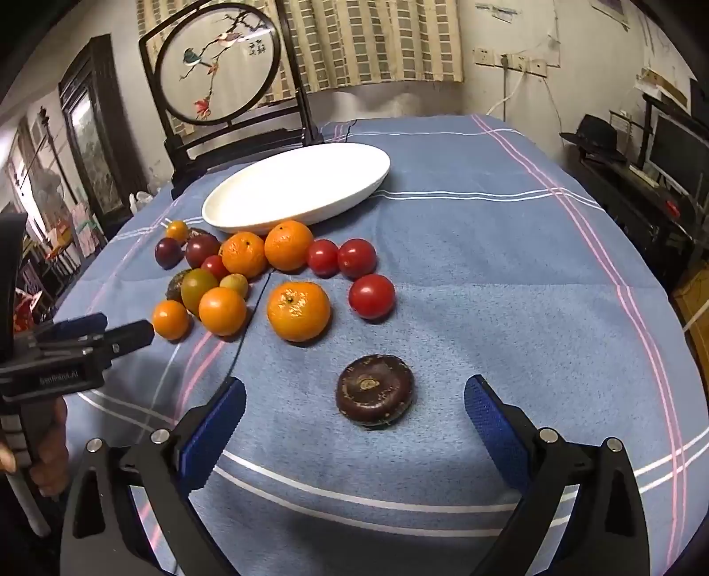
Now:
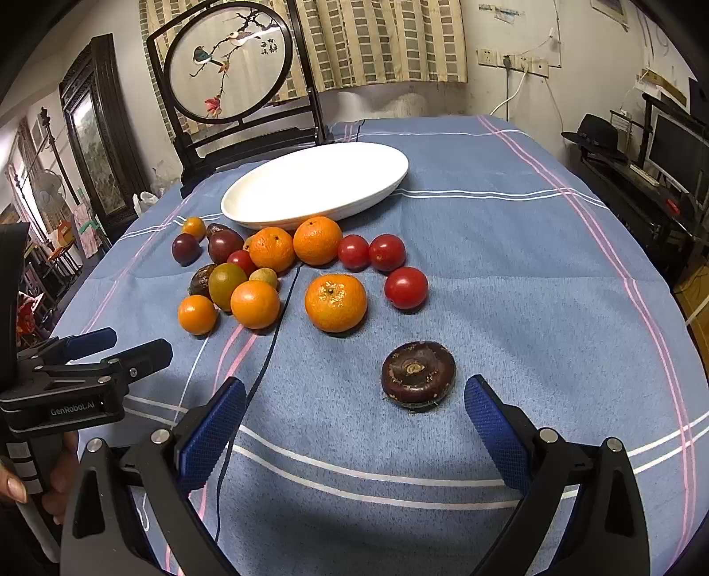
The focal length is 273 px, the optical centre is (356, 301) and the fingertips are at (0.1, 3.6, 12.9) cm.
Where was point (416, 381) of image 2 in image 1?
[367, 399]
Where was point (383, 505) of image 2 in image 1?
[333, 522]
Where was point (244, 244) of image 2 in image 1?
[220, 249]
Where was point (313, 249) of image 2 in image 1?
[281, 254]
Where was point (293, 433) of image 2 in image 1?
[249, 442]
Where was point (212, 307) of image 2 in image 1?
[184, 313]
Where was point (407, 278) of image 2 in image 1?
[371, 286]
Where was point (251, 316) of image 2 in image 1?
[217, 323]
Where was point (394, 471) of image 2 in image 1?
[343, 489]
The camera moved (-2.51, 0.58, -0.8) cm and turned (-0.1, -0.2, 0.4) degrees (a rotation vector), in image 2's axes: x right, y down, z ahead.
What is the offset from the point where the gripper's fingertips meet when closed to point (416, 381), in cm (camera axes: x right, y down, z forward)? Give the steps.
Same point in image 1: (367, 399)
Lens distortion: small
With the camera's turn undone = (367, 399) rotated by (0.1, 0.2, -0.4) degrees = (369, 398)
Disparity in x = 369 - 416 = -47 px
Pixels from centre = 369 - 356 = 13 px
Depth = (focal length * move right - pixels from centre * move ahead) / disparity = (273 * (-2.51) - 13 * (-0.8)) / (-47) = (-685.23 - (-10.4)) / (-47) = -674.83 / (-47) = 14.4 cm
Right of the camera: about 3.3 cm
Down from the camera: about 4.4 cm
Offset = (right, down, depth) - fingertips = (3.3, 4.4, 14.4) - (0.1, 3.6, 12.9) = (3.2, 0.8, 1.5) cm
If I closed now, would that point be between the fingertips? maybe
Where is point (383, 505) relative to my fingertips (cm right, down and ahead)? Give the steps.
Same point in image 1: (333, 522)
Lens distortion: too large to triangulate
Depth by eye: about 11.2 cm
Right of the camera: about 1.4 cm
Down from the camera: about 10.6 cm
Offset = (right, down, depth) - fingertips = (1.4, 10.6, 11.2) - (0.1, 3.6, 12.9) = (1.3, 7.0, -1.7) cm
If I closed now, would that point be between the fingertips? no
